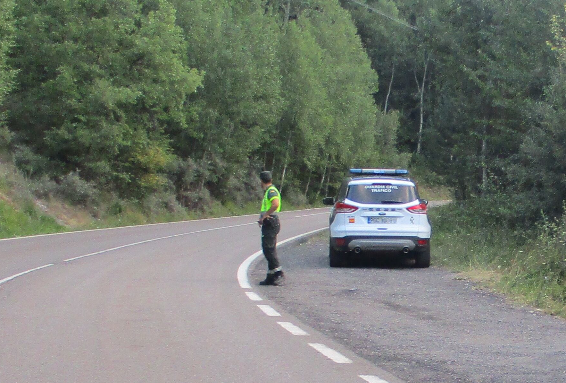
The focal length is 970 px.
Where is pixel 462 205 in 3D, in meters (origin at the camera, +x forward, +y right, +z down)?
(32.77, 6.13, 0.49)

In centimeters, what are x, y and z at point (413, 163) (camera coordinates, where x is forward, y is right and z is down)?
(3887, 528, -112)

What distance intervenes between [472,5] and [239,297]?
23.1 metres

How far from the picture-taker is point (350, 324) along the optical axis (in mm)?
11600

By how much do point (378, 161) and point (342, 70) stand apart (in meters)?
7.85

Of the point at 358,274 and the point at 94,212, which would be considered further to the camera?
the point at 94,212

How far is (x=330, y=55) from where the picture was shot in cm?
6489

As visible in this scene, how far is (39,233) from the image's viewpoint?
31.8 meters

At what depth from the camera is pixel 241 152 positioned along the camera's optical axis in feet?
168

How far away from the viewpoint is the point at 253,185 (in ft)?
183

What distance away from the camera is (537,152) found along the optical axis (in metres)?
21.2

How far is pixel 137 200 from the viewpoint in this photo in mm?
43094

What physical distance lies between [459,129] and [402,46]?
32.8 meters

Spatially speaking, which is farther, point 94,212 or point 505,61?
point 94,212

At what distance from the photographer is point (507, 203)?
23161 millimetres

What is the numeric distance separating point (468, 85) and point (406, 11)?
31.0 metres

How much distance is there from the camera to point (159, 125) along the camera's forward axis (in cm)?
4369

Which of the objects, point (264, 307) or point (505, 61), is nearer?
point (264, 307)

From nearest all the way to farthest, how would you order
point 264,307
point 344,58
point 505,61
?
point 264,307, point 505,61, point 344,58

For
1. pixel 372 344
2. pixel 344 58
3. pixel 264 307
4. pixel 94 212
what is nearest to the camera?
pixel 372 344

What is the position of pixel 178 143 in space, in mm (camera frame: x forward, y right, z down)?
(49485, -5291, -2432)

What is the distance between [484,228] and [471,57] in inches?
405

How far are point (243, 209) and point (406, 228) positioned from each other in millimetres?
35003
